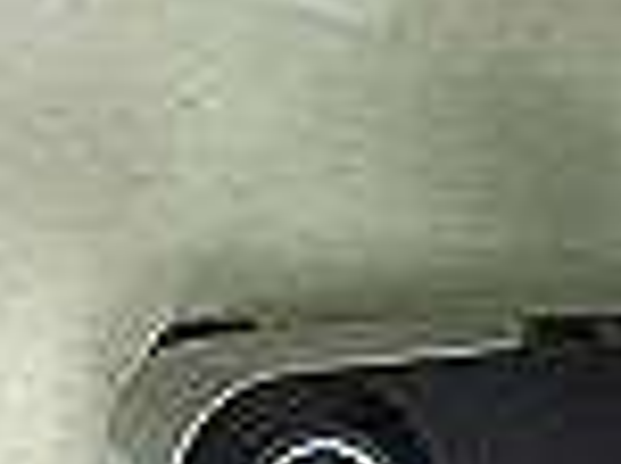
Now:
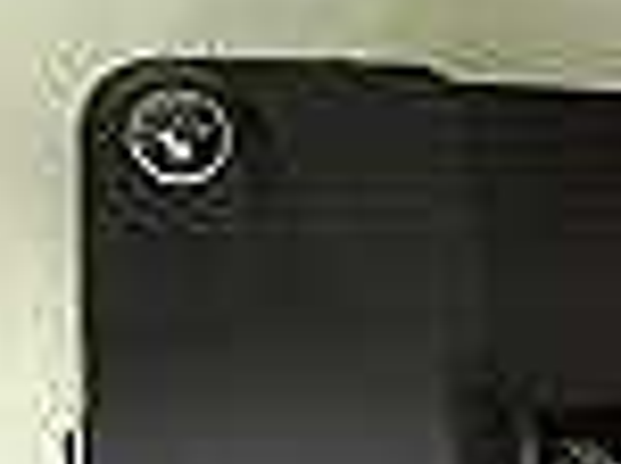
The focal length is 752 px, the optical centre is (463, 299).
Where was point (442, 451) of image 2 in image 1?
out of view
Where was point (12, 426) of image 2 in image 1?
out of view
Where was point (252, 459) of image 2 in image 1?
out of view
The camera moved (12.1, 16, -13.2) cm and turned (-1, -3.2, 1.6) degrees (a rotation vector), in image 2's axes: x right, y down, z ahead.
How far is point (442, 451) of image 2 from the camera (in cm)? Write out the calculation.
In image 1: out of view, so can't triangulate
Estimated depth: about 41.8 cm
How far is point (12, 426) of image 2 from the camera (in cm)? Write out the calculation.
In image 1: out of view, so can't triangulate
Estimated depth: about 62.7 cm
